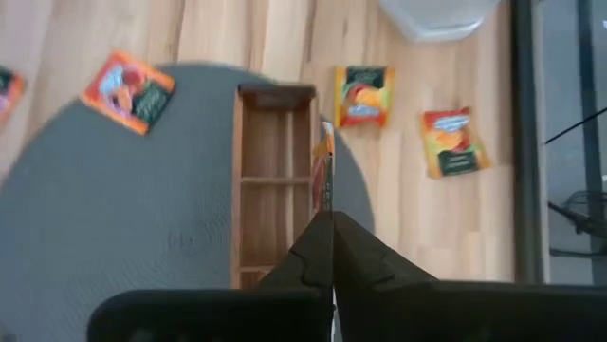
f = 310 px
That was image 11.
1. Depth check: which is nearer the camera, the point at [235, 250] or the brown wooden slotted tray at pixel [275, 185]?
the point at [235, 250]
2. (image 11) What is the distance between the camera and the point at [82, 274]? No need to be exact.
0.29 m
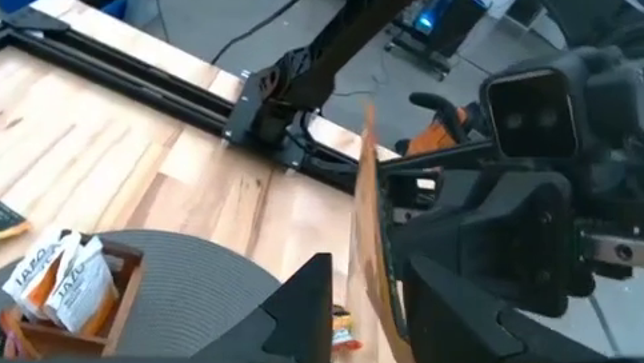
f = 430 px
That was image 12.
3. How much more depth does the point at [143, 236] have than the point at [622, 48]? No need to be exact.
0.23 m
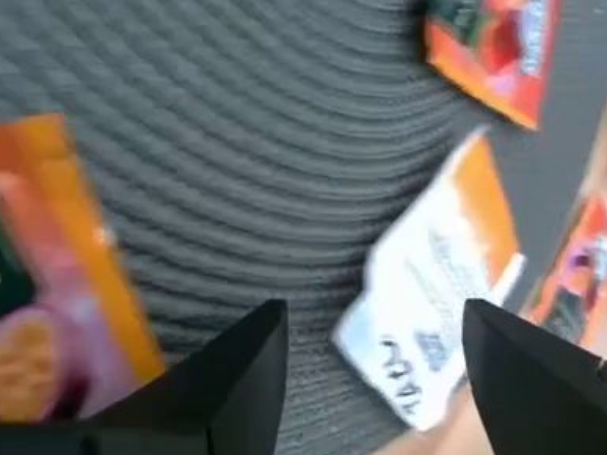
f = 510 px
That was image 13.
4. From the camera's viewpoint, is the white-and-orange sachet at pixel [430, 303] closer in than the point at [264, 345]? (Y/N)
N
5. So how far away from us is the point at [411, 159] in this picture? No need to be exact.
0.14 m
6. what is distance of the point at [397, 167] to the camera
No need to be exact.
0.14 m
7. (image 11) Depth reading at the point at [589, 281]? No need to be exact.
1.21 m
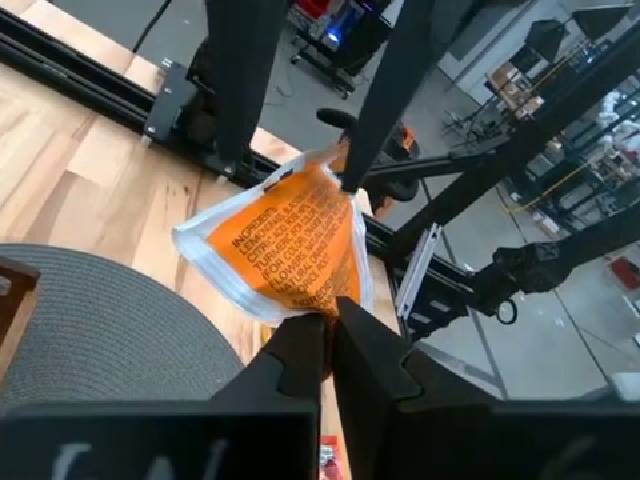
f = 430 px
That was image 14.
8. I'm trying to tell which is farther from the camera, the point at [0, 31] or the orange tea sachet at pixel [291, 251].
the point at [0, 31]
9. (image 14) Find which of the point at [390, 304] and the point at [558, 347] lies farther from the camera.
the point at [558, 347]
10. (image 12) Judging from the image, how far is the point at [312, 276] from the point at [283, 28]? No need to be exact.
3.24 m
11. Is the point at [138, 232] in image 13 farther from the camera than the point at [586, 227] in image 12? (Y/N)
N
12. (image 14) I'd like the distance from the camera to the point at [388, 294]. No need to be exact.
0.67 m
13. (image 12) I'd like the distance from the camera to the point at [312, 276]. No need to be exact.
0.09 m
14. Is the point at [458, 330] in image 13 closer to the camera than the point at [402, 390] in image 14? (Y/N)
N
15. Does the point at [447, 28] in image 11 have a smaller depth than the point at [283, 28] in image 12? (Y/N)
Y
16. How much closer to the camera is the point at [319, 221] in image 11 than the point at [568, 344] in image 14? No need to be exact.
3.42 m
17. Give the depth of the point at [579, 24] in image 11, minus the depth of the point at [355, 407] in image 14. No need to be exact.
1.29 m
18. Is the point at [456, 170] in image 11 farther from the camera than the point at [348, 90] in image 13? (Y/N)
Y
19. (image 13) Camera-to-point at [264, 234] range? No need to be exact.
0.11 m
